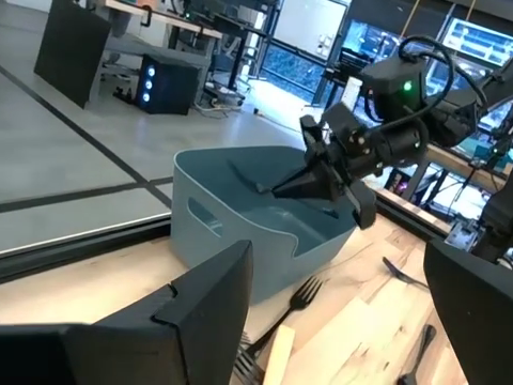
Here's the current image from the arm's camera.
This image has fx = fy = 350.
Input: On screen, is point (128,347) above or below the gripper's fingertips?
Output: below
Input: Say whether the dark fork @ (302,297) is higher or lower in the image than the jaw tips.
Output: lower
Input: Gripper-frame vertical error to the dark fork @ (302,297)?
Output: down: 212 millimeters
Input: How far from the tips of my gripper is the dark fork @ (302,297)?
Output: 340 millimeters
